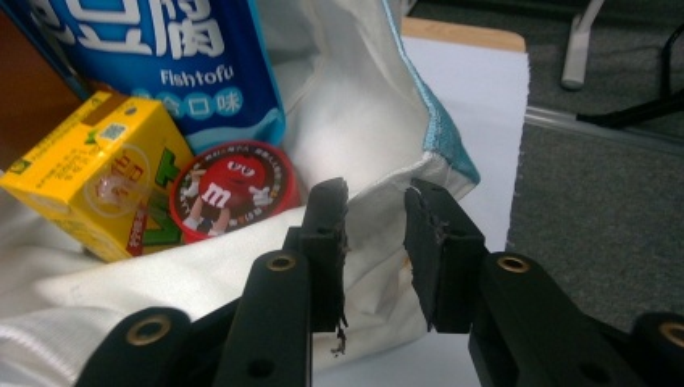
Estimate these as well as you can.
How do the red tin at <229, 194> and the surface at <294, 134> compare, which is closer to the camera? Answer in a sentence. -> Of the red tin at <229, 194> and the surface at <294, 134>, the lower depth value goes to the red tin at <229, 194>.
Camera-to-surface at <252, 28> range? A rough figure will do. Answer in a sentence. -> From where the picture was taken, the surface at <252, 28> is about 7 inches away.
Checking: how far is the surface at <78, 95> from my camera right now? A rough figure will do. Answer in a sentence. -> From the lens, the surface at <78, 95> is about 7 inches away.
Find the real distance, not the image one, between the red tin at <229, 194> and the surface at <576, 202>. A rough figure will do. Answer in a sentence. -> The segment joining the red tin at <229, 194> and the surface at <576, 202> has a length of 42 inches.
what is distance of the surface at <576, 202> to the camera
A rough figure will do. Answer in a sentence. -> Looking through the camera, the surface at <576, 202> is about 38 inches away.
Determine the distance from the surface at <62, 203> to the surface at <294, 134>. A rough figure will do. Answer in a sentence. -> A straight line from the surface at <62, 203> to the surface at <294, 134> would be 5 inches long.
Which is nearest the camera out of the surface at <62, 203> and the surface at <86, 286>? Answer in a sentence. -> The surface at <62, 203> and the surface at <86, 286> differ in depth, and the closer of them is the surface at <62, 203>.
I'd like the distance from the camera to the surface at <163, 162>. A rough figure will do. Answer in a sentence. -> Seen from the camera, the surface at <163, 162> lies at a depth of 7 inches.
